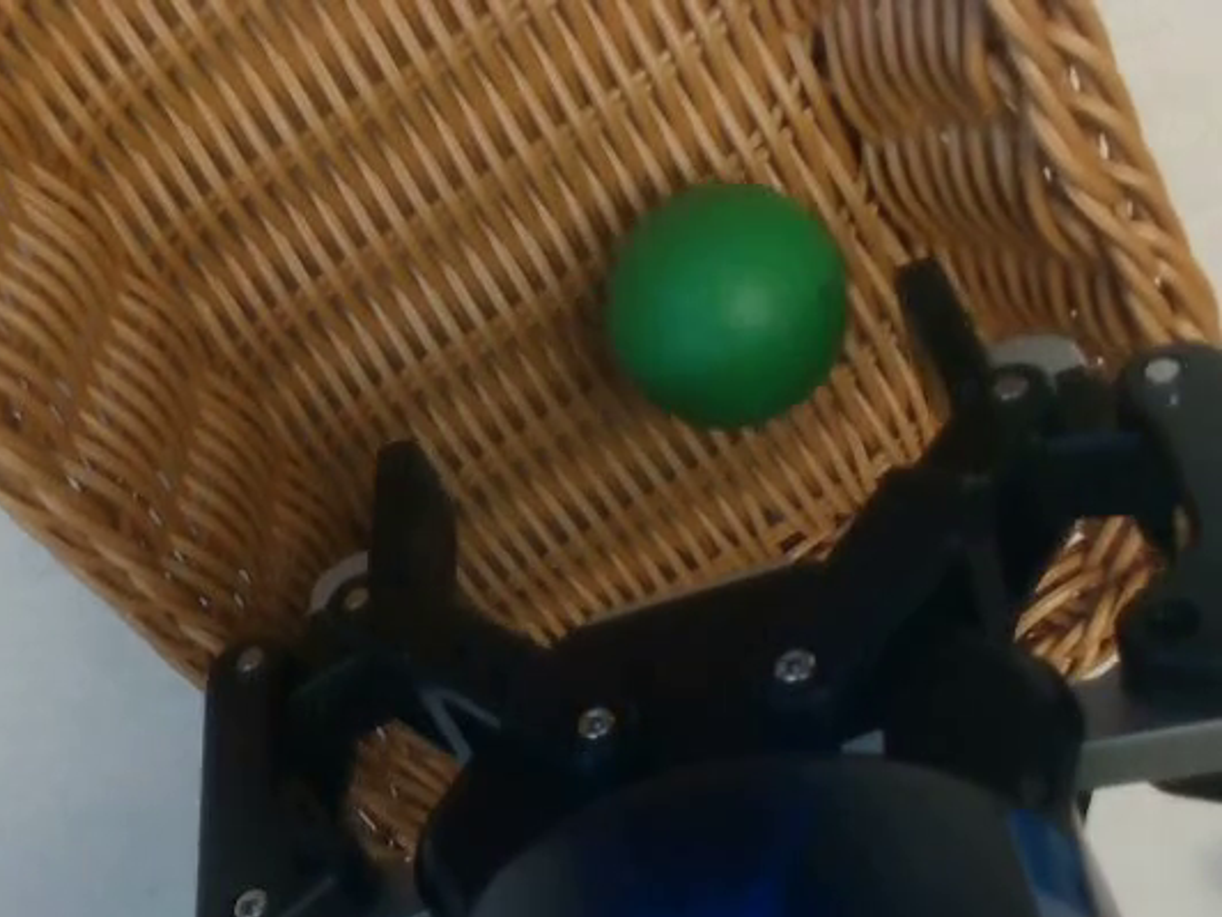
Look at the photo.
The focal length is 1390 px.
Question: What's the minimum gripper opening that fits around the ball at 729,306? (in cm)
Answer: 4 cm.

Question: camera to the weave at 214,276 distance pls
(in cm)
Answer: 27 cm.

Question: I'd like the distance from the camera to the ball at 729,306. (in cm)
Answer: 25 cm.

